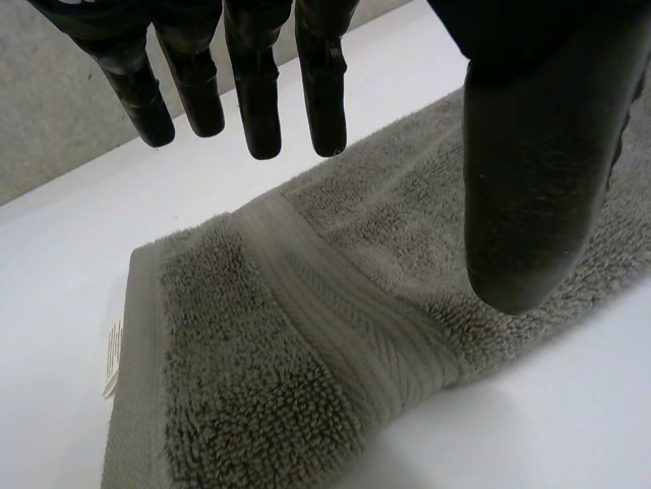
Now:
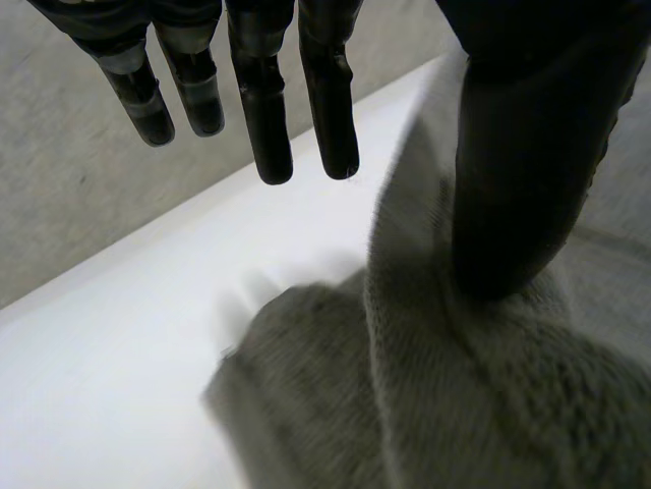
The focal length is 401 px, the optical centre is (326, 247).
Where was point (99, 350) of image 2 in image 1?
[159, 223]
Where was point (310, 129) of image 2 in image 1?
hidden
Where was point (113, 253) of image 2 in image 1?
[124, 153]
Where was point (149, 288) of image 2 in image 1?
[189, 176]
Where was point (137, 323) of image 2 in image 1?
[191, 201]
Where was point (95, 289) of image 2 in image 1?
[121, 181]
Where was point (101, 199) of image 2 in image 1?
[107, 99]
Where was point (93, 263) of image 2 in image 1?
[103, 162]
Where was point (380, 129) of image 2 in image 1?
[386, 54]
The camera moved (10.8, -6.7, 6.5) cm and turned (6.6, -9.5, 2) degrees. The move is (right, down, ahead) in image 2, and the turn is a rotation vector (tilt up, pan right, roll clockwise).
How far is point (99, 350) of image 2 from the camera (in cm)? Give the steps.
Match in image 1: (159, 223)
Lens distortion: small
Without the rotation = (159, 223) rotated by (-6.6, 9.5, -2) degrees = (233, 274)
Parallax in x = 233 - 99 = 134 px
Pixels from centre = 233 - 326 = -93 px
Depth = (focal length · move right - pixels from centre · move ahead) / parallax = (401 · 10.8 - (-93) · 6.5) / 134 = (4330.8 - (-604.5)) / 134 = 4935.3 / 134 = 36.8 cm
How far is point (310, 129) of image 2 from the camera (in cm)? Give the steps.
Match in image 1: hidden, so can't triangulate
Depth ≈ 68.9 cm
